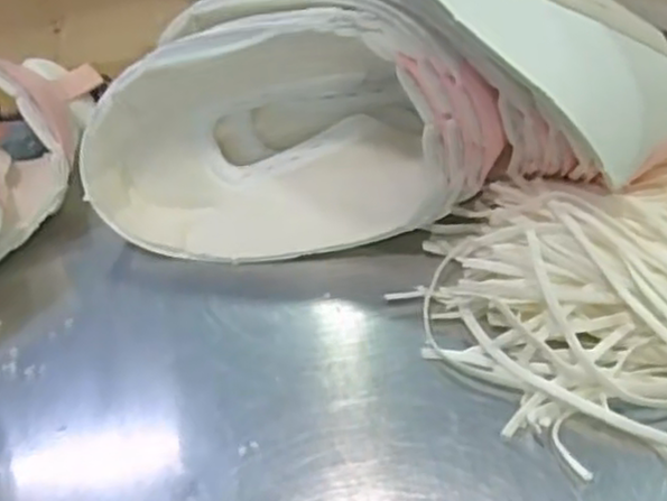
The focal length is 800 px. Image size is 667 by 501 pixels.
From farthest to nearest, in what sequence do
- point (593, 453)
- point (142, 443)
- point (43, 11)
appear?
point (43, 11) → point (142, 443) → point (593, 453)

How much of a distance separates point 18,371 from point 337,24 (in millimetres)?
274

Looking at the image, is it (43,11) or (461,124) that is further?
(43,11)

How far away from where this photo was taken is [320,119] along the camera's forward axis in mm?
551

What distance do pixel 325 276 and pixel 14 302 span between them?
0.19 metres

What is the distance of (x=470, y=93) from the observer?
1.442 ft

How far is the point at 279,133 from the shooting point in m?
0.55

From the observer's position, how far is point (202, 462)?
449mm

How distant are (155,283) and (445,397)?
7.69 inches

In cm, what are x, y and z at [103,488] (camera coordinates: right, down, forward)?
(-12.0, 12.7, 44.9)

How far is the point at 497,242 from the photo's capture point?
1.526 ft

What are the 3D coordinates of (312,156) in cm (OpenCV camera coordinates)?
(-1.2, -6.0, 52.8)

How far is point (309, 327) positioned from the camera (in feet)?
1.59

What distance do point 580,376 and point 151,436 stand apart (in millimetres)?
239

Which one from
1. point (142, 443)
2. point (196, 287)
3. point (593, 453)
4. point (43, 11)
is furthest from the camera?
point (43, 11)

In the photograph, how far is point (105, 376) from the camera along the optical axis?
491 millimetres

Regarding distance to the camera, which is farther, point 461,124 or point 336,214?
point 336,214

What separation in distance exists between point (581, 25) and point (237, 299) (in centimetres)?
25.6

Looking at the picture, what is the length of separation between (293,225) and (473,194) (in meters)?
0.12

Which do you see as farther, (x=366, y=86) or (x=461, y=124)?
(x=366, y=86)

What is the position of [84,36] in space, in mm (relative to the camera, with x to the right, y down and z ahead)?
(-184, -162, 652)

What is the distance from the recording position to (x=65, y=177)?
542 mm

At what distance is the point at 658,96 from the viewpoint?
42.4 centimetres
